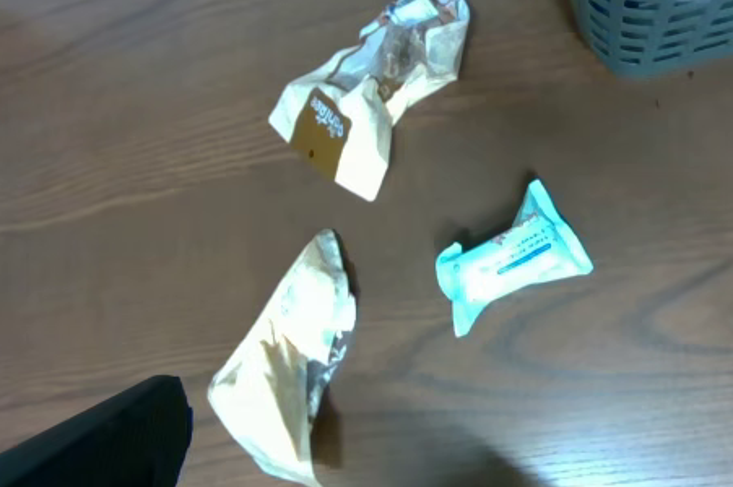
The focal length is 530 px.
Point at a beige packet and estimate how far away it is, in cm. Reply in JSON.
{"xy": [273, 377], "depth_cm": 42.7}
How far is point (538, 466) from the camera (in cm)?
42.2
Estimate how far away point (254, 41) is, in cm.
56.6
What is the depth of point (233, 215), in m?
0.53
